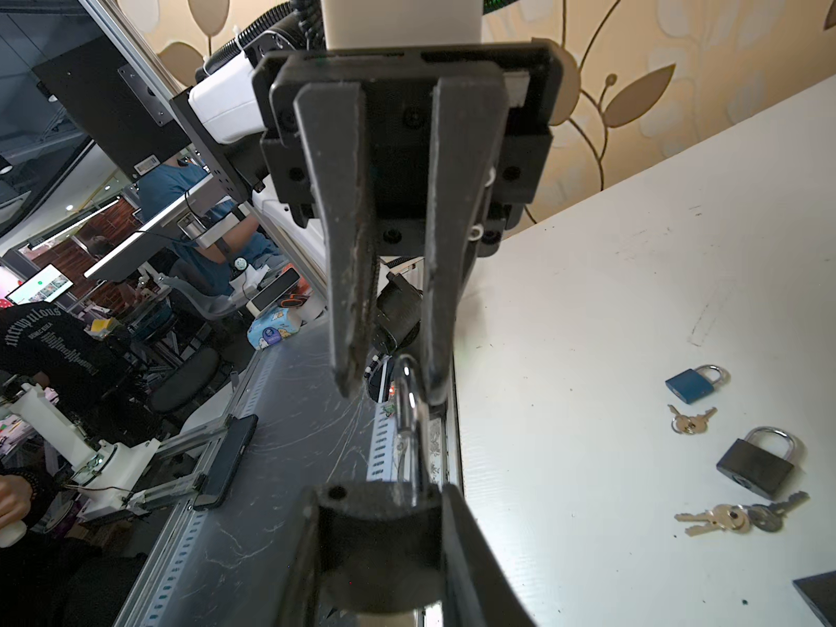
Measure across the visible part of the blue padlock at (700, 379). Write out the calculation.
Real size ≈ 4.9 cm
Edge pixels: (674, 393), (722, 369)
Apparent size = sqrt((722 - 674)^2 + (393 - 369)^2) = 54 px
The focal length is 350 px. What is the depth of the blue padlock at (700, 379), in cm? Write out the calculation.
Distance from the camera = focal length * real size / apparent size = 350 * 4.9 / 54 = 31.8 cm
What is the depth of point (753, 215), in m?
0.415
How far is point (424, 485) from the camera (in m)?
0.096
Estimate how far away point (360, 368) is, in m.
0.086
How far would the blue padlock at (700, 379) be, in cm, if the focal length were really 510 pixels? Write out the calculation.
Distance from the camera = focal length * real size / apparent size = 510 * 4.9 / 54 = 46.3 cm
